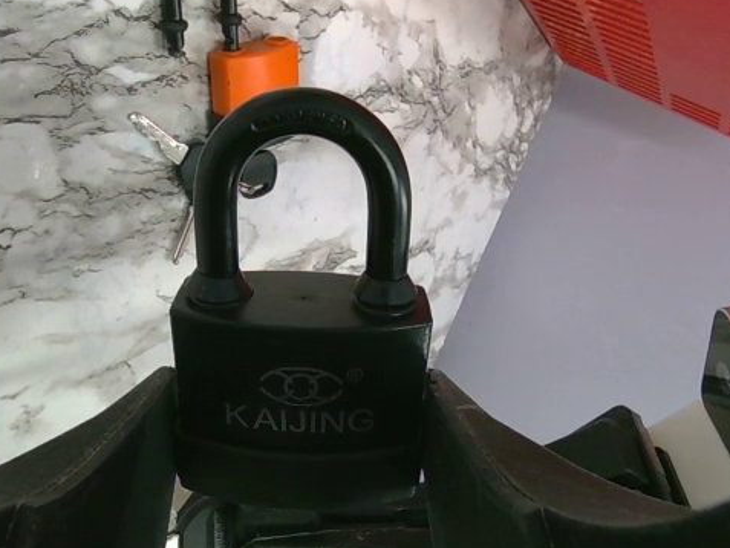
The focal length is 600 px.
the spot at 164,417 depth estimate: 4.6 in
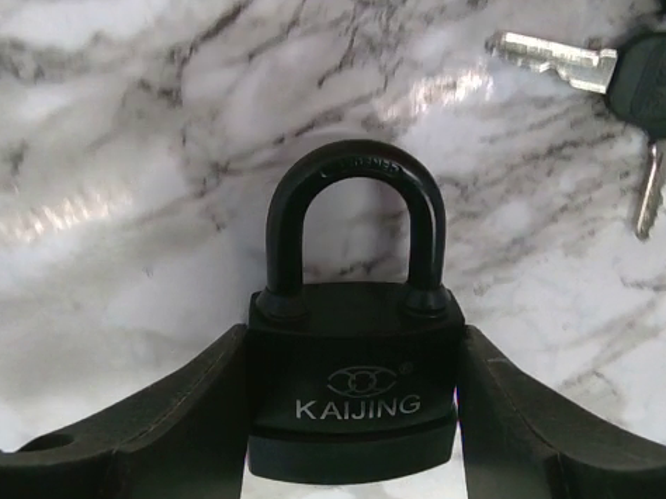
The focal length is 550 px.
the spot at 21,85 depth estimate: 4.5 in
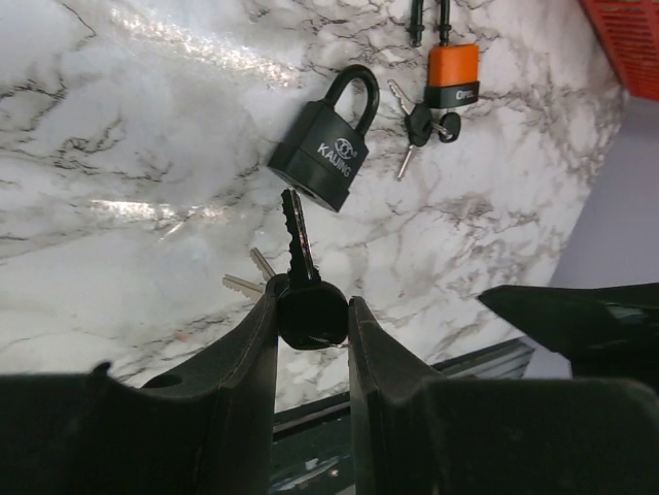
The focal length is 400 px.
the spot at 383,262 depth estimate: 14.3 in
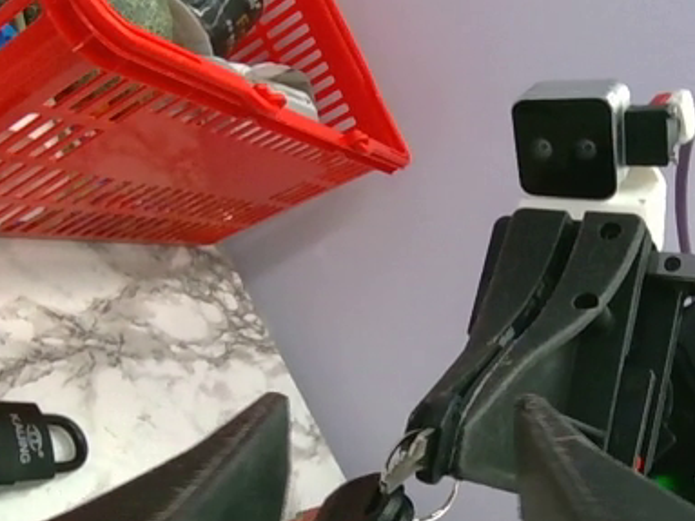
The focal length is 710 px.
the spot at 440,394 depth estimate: 7.3 in
